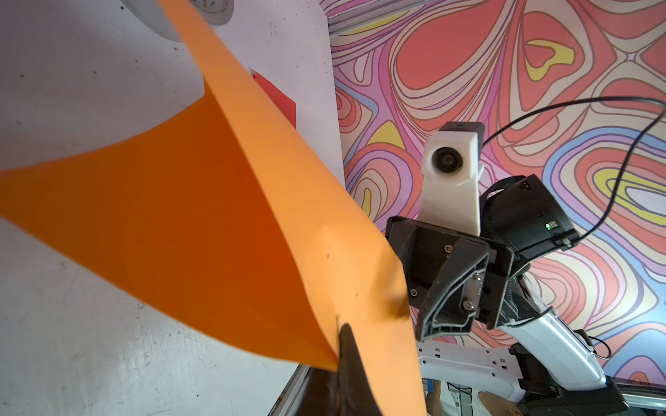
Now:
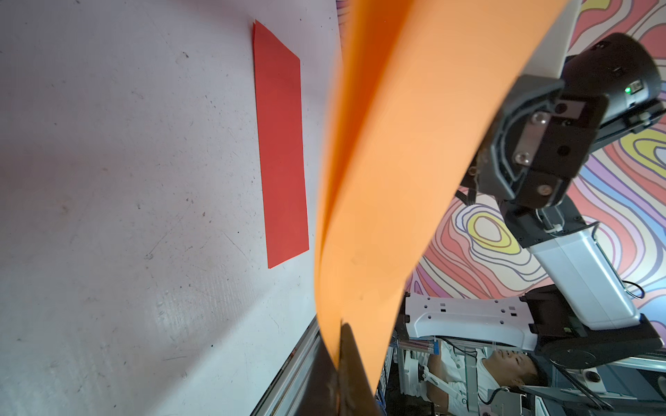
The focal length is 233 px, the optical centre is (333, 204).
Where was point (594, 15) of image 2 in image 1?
[560, 68]
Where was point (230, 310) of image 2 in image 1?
[218, 355]
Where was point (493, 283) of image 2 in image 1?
hidden
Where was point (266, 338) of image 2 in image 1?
[254, 383]
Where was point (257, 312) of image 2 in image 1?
[246, 356]
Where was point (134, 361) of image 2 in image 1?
out of view
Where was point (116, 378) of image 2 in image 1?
out of view
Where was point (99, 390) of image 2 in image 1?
out of view
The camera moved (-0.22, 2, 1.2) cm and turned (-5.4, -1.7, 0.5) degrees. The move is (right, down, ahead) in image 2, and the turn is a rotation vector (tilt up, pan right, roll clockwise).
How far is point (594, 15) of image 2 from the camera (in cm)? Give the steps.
Same point in image 1: (560, 68)
Lens distortion: small, but non-square pixels can throw off triangulation
Estimated depth ≈ 49.7 cm
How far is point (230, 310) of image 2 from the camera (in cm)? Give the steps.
Same point in image 1: (218, 355)
Lens distortion: small, but non-square pixels can throw off triangulation
Estimated depth ≈ 24.4 cm
